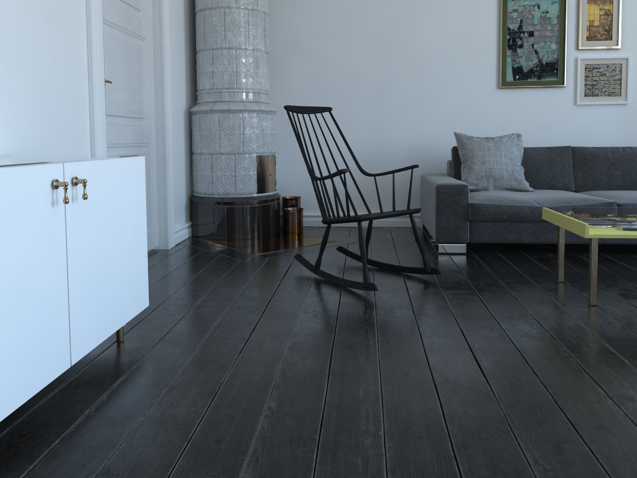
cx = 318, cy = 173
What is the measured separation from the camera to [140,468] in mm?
1333

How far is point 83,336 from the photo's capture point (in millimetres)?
1717

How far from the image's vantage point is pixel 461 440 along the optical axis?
1440 millimetres

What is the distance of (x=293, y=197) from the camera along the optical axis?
4.92 metres

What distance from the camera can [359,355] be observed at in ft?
6.59

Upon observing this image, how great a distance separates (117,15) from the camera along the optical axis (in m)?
3.33

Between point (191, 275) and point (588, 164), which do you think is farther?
point (588, 164)

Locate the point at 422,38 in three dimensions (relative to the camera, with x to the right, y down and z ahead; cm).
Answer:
(90, -118, 478)

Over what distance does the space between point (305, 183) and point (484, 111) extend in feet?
5.57

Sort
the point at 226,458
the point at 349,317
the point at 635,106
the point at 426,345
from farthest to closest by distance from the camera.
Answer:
the point at 635,106
the point at 349,317
the point at 426,345
the point at 226,458

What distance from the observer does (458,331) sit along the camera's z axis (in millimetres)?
2258

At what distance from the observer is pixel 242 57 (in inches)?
170

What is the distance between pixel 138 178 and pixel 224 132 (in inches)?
85.6

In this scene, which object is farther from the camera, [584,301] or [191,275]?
[191,275]

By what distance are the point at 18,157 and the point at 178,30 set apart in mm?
1547

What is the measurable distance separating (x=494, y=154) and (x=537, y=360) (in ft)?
7.88

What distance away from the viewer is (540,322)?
2.36 m

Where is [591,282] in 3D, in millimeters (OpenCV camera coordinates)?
(1281, 512, 2571)

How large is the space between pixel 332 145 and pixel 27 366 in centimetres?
367

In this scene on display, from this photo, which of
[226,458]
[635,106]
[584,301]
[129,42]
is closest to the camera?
[226,458]

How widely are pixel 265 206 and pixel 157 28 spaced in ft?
5.15

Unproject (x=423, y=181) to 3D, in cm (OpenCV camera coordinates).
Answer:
(85, 6, 444)

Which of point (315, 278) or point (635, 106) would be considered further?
point (635, 106)
